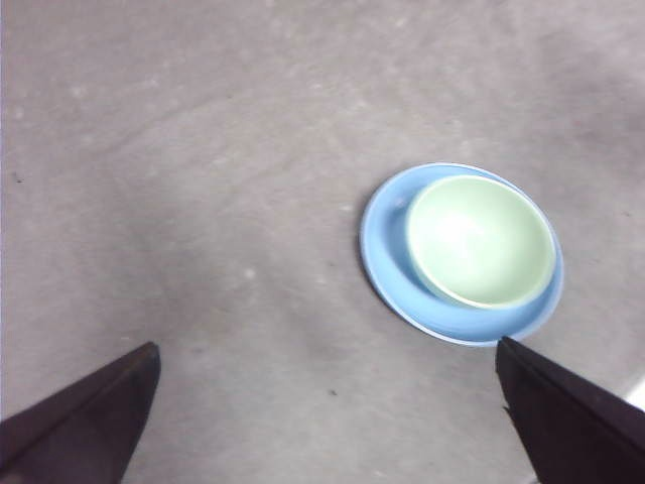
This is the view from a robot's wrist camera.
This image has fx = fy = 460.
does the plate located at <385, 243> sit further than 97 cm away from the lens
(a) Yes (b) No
b
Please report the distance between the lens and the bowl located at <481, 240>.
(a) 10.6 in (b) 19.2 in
b
